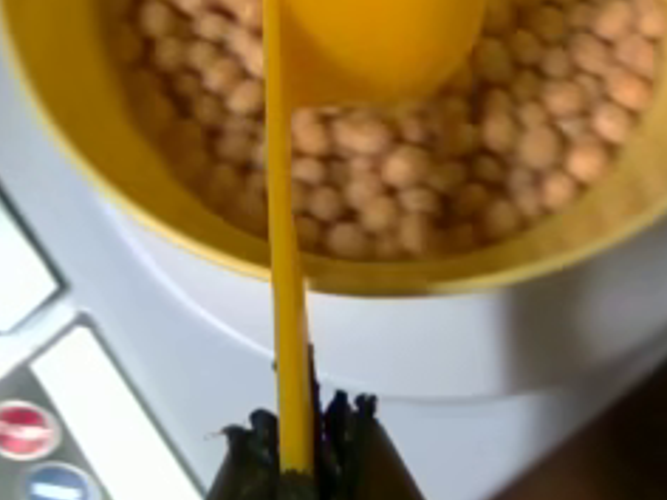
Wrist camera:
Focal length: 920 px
the point at 77,182 depth estimate: 18.3 cm
distance from camera to the point at 343,238: 15.0 cm
nearest pick (the point at 493,298, the point at 473,21): the point at 473,21
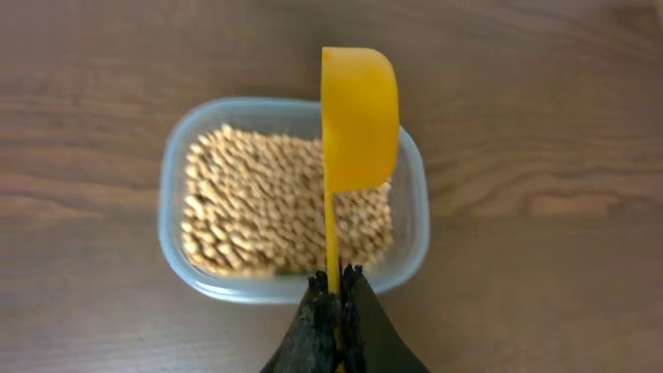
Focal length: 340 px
the point at 123,178 depth estimate: 24.5 cm
distance from camera to the point at 27,334: 20.9 cm
nearest pick (the point at 447,86, the point at 63,102): the point at 63,102
